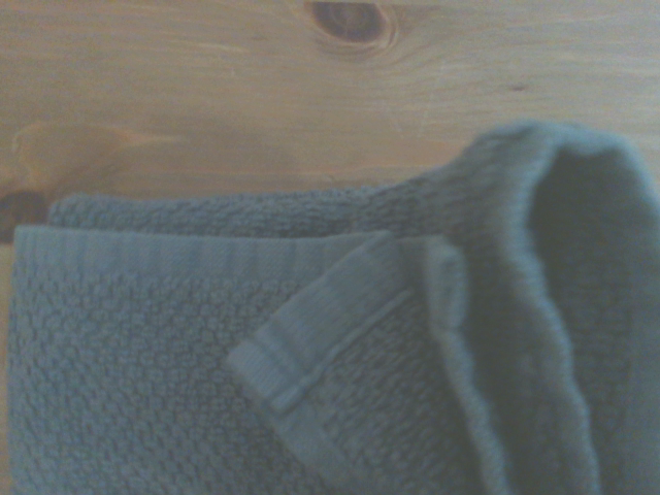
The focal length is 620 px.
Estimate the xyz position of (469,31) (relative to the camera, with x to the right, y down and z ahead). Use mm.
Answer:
(49, -77, 215)

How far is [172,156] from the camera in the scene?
0.220 metres

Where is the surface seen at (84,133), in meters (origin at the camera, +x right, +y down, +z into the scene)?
(-0.085, -0.043, 0.221)

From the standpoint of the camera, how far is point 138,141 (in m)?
0.220

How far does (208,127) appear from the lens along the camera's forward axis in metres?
0.220

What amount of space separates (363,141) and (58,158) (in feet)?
0.351

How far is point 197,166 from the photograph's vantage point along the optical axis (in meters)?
0.219

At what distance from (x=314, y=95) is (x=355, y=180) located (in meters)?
0.033

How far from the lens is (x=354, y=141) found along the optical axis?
0.713ft

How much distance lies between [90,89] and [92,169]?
2.8cm

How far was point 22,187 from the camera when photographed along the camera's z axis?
8.69 inches

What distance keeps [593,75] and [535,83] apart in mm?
20

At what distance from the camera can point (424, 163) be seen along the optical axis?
0.711 feet

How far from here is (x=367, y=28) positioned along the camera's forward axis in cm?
21.7

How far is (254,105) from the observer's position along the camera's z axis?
219 mm

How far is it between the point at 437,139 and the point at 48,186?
0.448 feet

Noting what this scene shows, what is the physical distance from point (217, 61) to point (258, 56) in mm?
15

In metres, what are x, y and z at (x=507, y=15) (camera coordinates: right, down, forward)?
(0.062, -0.082, 0.215)
